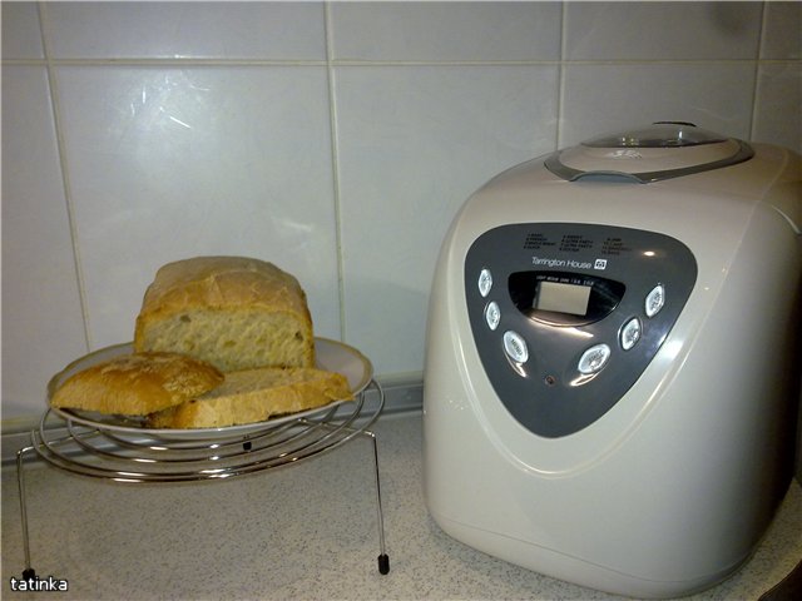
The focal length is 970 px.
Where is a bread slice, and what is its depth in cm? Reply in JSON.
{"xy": [257, 397], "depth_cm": 62.2}
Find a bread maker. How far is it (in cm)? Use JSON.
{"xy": [619, 359], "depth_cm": 56.5}
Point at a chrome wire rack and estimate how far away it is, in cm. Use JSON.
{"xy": [199, 452], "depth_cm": 80.3}
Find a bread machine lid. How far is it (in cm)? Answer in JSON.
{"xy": [648, 154], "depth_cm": 62.9}
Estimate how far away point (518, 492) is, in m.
0.594
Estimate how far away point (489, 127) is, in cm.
84.3
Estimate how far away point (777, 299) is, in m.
0.561
